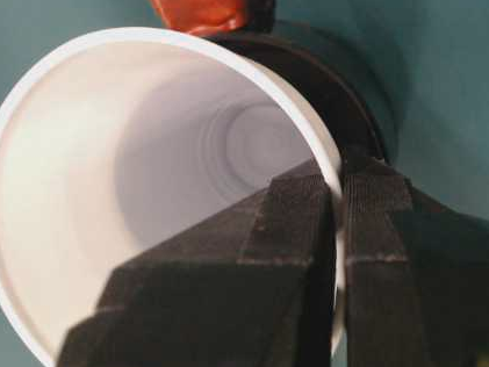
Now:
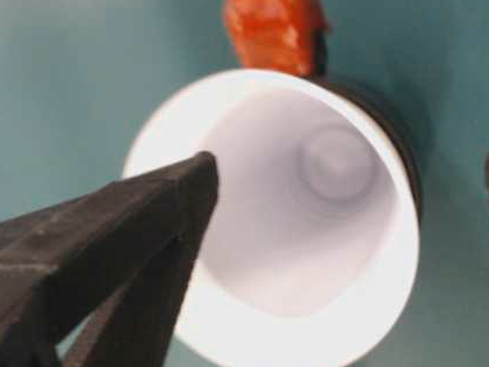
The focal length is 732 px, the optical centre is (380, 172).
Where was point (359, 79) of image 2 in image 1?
[321, 24]
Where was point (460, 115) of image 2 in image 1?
[441, 60]
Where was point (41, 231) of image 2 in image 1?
on the gripper
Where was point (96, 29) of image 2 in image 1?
out of view
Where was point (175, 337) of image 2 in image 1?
hidden
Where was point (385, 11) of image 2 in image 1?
out of view
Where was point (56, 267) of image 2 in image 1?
on the gripper
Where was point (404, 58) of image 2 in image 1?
out of view
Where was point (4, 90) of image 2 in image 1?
out of view
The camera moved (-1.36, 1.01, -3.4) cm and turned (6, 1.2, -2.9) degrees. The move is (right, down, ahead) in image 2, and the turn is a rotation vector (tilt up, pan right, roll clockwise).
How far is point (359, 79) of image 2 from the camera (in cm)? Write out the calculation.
Match in image 1: (321, 24)
Lens distortion: small
Without the rotation = (321, 24) rotated by (-6, -1.2, 2.9) degrees = (312, 99)
Shift in x = 312 - 359 = -47 px
Pixels from centre = 312 - 380 = -68 px
Depth = (focal length · move right - pixels from centre · move ahead) / shift = (732 · (-1.36) - (-68) · (-3.4)) / (-47) = (-995.52 - 231.2) / (-47) = -1226.72 / (-47) = 26.1 cm
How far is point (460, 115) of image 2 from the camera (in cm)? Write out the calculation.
Match in image 1: (441, 60)
Lens distortion: small
Without the rotation = (441, 60) rotated by (-6, -1.2, 2.9) degrees = (429, 140)
Shift in x = 429 - 460 = -31 px
Pixels from centre = 429 - 380 = 49 px
Depth = (focal length · move right - pixels from centre · move ahead) / shift = (732 · (-1.36) - 49 · (-3.4)) / (-31) = (-995.52 - (-166.6)) / (-31) = -828.92 / (-31) = 26.7 cm
